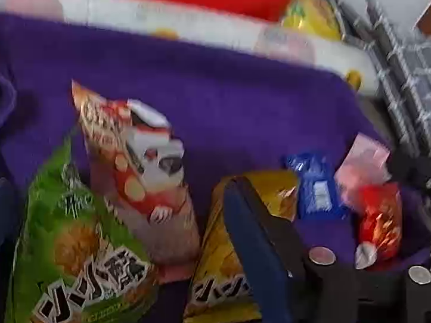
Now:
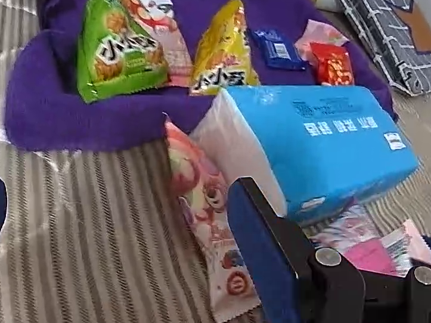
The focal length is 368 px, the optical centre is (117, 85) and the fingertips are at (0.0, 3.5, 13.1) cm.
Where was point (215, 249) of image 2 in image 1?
out of view
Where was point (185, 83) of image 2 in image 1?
[187, 275]
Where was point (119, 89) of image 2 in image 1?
out of view
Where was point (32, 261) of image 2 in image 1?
out of view
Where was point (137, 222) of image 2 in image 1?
out of view
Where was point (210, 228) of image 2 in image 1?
out of view
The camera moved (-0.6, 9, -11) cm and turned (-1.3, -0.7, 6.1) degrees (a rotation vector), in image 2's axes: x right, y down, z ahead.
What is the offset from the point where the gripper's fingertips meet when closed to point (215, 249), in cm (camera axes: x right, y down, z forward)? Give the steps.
Same point in image 1: out of view, so can't triangulate
Estimated depth: about 17.5 cm
Right of the camera: about 5.2 cm
Down from the camera: about 8.6 cm
Offset = (right, down, depth) - fingertips = (5.2, 8.6, 17.5) - (0.0, 3.5, 13.1) = (5.2, 5.1, 4.4) cm
Would closing now pinch that exact spot? no
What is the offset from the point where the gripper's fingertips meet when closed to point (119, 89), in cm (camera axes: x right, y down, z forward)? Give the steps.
Same point in image 1: out of view, so can't triangulate
Estimated depth: about 21.6 cm
Right of the camera = (x - centre x) * depth / focal length = (119 - 117) * 21.6 / 368 = 0.1 cm
Down from the camera = (y - centre y) * depth / focal length = (89 - 85) * 21.6 / 368 = 0.2 cm
Offset = (right, down, depth) - fingertips = (0.1, 0.2, 21.6) - (0.0, 3.5, 13.1) = (0.1, -3.3, 8.5) cm
Would closing now pinch that exact spot? no
